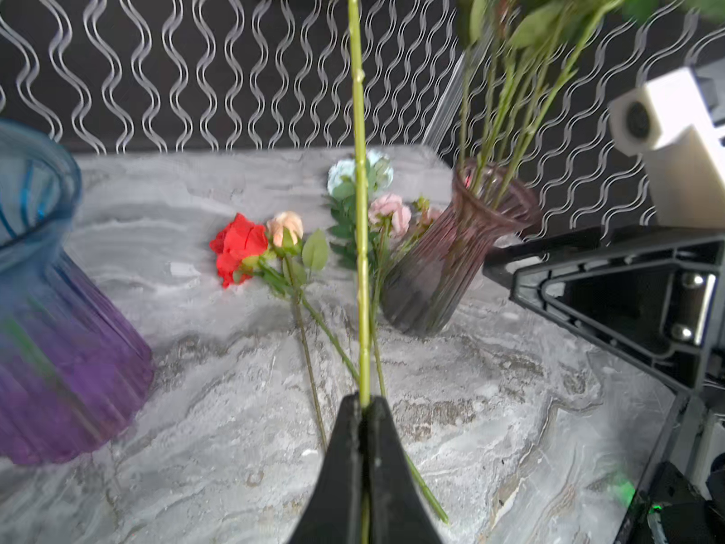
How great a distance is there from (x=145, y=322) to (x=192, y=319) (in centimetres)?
4.4

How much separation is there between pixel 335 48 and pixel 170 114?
0.306 meters

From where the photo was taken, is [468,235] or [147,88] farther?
[147,88]

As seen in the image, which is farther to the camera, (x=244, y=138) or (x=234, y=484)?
(x=244, y=138)

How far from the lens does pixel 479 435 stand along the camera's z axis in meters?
0.373

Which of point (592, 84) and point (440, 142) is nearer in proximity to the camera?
point (592, 84)

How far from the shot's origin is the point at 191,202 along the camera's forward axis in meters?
0.444

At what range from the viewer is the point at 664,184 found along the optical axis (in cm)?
16.6

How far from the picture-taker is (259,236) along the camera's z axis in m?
0.391

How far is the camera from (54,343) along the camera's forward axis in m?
0.172

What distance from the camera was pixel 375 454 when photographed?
0.231 feet

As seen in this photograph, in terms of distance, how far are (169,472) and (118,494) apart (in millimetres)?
33

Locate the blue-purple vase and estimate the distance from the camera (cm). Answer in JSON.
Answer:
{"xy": [48, 339], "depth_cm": 16.7}

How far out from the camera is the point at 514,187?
324 mm

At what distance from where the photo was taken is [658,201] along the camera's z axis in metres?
0.173

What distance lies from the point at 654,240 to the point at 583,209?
1.901 feet

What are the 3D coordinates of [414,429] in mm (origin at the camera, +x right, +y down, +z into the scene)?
(60, 166, 352)

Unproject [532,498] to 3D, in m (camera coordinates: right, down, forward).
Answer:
(0.190, 0.235, 0.348)
